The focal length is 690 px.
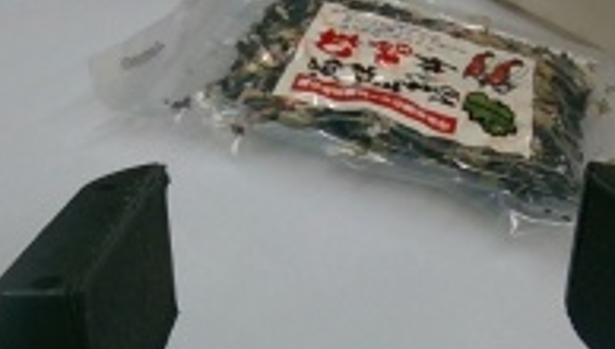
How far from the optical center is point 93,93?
1.064ft

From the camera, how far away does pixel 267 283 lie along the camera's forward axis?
0.826ft

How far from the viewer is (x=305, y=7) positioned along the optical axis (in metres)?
0.38

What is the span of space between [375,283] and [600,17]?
0.25 m

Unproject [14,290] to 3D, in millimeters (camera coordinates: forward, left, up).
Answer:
(73, 31, -12)

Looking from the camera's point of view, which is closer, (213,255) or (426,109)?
(213,255)

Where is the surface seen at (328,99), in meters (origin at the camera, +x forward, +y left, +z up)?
(0.318, -0.010, 0.033)

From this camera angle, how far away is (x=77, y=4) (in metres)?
0.38

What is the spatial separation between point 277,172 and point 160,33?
0.348 feet

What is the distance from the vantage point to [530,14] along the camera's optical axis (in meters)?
0.45

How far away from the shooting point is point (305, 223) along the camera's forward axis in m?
0.28

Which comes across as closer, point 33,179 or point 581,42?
point 33,179

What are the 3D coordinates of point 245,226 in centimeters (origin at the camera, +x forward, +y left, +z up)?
(27.3, 2.4, -2.1)

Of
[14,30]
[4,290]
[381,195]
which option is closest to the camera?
[4,290]

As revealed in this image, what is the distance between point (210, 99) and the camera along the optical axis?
312 mm

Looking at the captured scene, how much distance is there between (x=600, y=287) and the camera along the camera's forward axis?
0.319ft

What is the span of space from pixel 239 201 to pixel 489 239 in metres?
0.11

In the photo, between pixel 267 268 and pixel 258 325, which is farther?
pixel 267 268

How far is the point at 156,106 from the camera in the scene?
30.3 cm

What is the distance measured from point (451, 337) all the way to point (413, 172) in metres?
0.08

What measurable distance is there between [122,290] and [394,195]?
22.3 cm

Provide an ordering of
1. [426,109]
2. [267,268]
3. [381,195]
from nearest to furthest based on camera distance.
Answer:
[267,268] → [381,195] → [426,109]

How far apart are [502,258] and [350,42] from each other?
14.1cm
